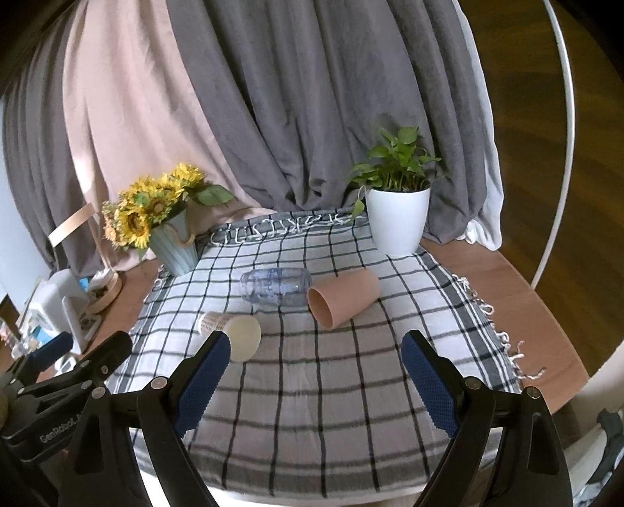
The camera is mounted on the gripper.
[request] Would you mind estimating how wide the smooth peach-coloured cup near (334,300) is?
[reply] 6.9 centimeters
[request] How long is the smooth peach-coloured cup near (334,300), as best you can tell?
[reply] 12.1 centimeters
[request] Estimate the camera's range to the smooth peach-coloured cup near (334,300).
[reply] 34.5 centimeters
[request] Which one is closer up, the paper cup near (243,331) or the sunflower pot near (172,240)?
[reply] the paper cup
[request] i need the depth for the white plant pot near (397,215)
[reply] 44.1 centimeters
